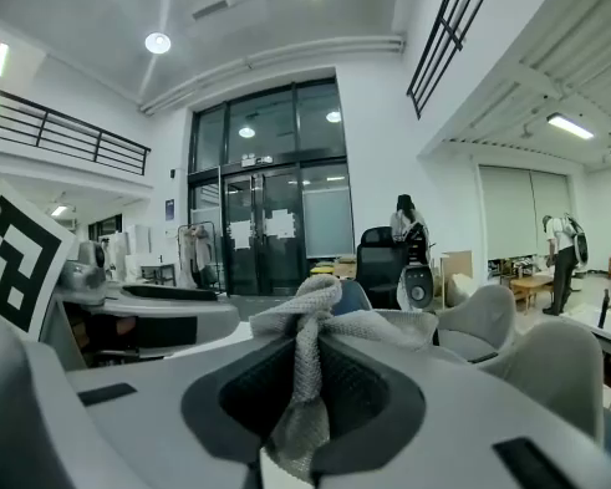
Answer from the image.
(1) which is nearer, the point at (229, 195) or the point at (390, 105)
Solution: point at (390, 105)
(2) Compared to the point at (475, 274), how much farther from the lens is the point at (306, 74)? (Unit: m)
Solution: 0.49
(3) how far between the point at (149, 204) and the point at (390, 105)
(Unit: m)
Solution: 5.49
(4) Would you say the point at (149, 204) sits under 7.5 m away from the camera?
Solution: Yes.
